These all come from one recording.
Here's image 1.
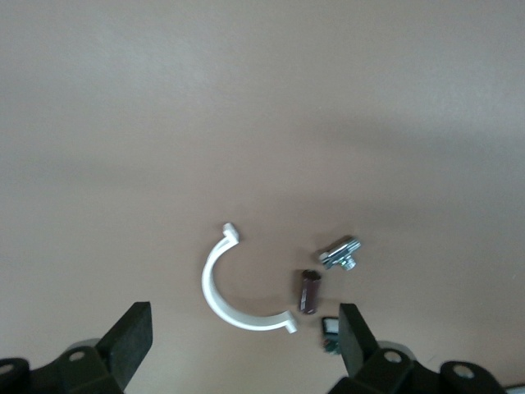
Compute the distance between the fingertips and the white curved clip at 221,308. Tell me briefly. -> Looks like 0.346 m.
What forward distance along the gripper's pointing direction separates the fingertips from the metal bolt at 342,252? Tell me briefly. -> The metal bolt at 342,252: 0.290 m.
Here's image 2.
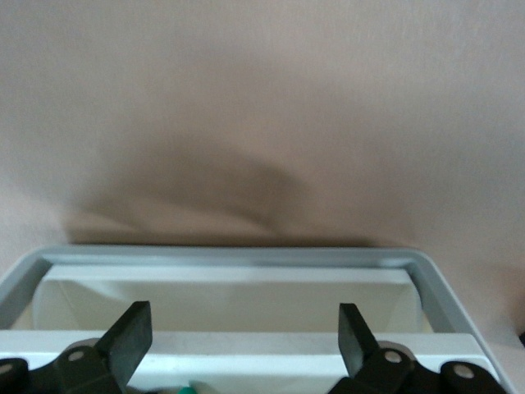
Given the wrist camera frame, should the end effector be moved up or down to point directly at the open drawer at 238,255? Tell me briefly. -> Up, in the image.
